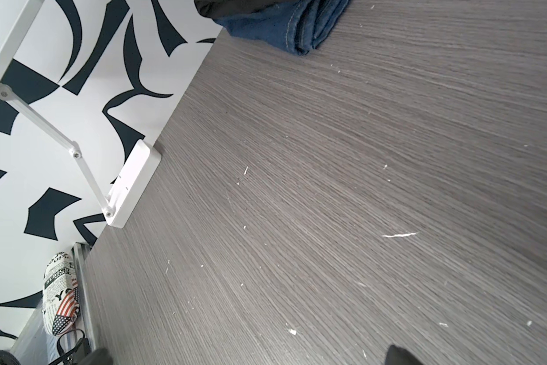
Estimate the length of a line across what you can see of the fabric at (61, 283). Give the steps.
True size ~ 14.8 cm
Opposite edges: (61, 252), (61, 334)
Apparent size = 334 - 252 = 82 px
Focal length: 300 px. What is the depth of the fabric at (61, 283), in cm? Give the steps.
Depth = focal length * true size / apparent size = 300 * 14.8 / 82 = 54.1 cm
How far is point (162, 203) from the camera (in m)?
0.471
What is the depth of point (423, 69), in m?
0.261
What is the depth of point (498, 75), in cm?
22.2
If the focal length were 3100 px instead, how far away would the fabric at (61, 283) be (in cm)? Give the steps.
Depth = focal length * true size / apparent size = 3100 * 14.8 / 82 = 559.5 cm
